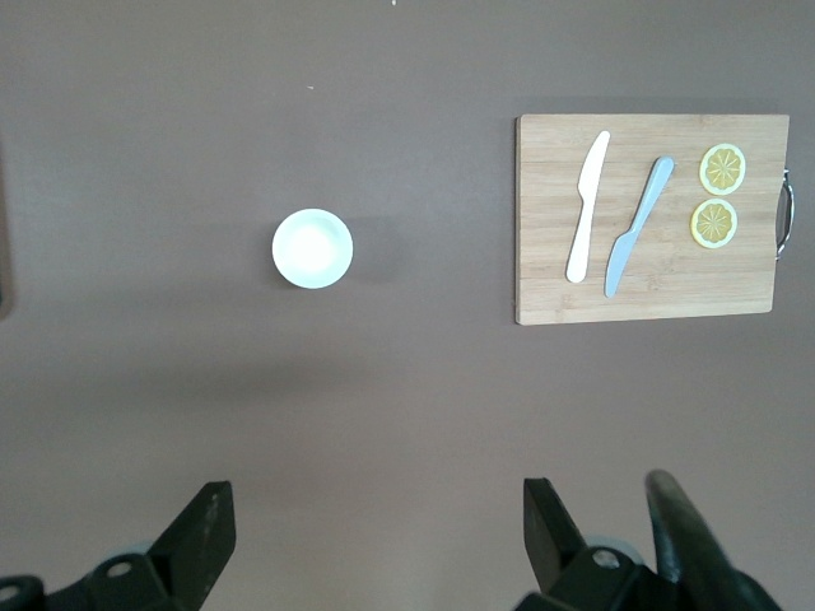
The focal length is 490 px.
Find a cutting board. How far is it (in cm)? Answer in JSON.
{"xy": [675, 279], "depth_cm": 59.4}
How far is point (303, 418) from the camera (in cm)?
58.0
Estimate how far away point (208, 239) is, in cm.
53.8
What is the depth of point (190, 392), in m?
0.561
